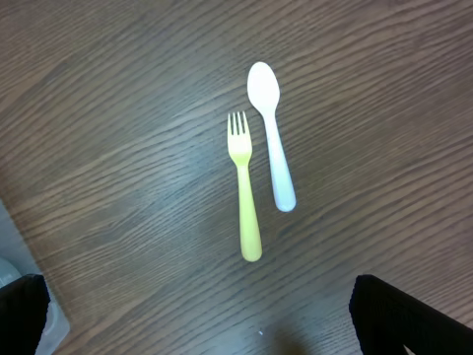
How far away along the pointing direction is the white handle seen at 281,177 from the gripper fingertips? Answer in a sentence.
In the gripper's forward direction, the gap from the tips to the white handle seen at 281,177 measures 23.9 cm.
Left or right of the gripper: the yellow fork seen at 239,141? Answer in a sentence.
Relative to my fingers, the yellow fork seen at 239,141 is on my right.
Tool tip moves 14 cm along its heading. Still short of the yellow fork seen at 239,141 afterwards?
Yes.
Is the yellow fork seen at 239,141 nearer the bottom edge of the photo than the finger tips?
No.
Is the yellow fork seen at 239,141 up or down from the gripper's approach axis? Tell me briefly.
Shift down.
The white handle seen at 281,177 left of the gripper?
No.
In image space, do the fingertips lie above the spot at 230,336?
Yes.
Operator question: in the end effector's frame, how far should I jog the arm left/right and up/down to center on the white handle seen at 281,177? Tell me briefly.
It's 9.1 cm to the right and 7.1 cm down.
